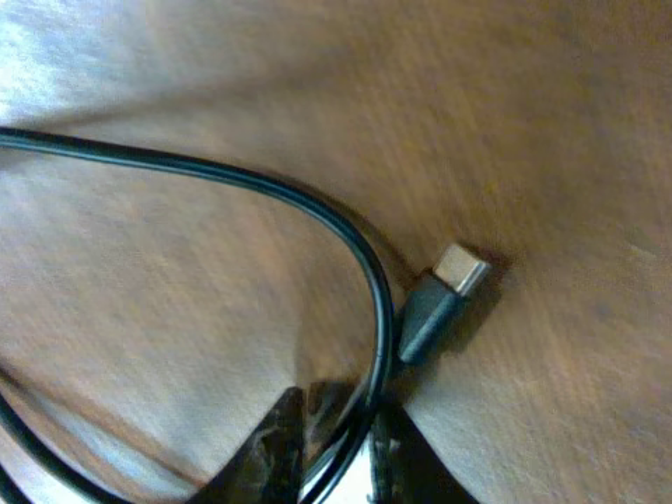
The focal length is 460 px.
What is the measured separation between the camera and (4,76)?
87 millimetres

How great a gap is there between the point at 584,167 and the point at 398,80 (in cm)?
3.6

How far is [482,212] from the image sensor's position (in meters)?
0.083

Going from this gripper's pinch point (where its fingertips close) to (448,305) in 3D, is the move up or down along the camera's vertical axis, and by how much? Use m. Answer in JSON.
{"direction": "up", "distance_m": 0.024}

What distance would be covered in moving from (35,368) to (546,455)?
118mm

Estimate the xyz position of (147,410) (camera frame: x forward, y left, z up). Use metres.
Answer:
(0.107, 0.044, -0.037)

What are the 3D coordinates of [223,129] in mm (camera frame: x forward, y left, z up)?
(85, 21, 23)

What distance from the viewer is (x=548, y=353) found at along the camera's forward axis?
9.0 centimetres

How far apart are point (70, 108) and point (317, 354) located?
0.069 metres

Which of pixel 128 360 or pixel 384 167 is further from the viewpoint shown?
pixel 128 360

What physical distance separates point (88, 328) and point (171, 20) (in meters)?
0.067

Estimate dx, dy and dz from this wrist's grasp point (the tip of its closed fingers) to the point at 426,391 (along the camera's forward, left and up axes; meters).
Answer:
(0.001, -0.018, 0.004)

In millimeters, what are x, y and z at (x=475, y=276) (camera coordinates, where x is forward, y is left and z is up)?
(84, -26, -5)

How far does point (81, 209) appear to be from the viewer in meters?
0.094

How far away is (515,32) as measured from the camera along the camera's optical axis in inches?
2.91

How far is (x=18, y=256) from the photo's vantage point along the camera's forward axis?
3.93 inches

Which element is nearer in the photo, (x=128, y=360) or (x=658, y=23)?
(x=658, y=23)

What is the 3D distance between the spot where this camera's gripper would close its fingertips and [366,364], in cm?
1.1

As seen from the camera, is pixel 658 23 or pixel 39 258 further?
pixel 39 258

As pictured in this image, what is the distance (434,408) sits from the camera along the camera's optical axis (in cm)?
9.7

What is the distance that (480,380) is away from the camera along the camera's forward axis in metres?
0.094

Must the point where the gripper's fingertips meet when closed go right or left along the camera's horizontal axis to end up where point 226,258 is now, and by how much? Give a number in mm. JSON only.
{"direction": "left", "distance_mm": 24}

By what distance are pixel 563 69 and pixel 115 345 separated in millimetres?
106

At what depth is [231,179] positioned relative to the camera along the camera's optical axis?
85 millimetres

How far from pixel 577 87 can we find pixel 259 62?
55 millimetres
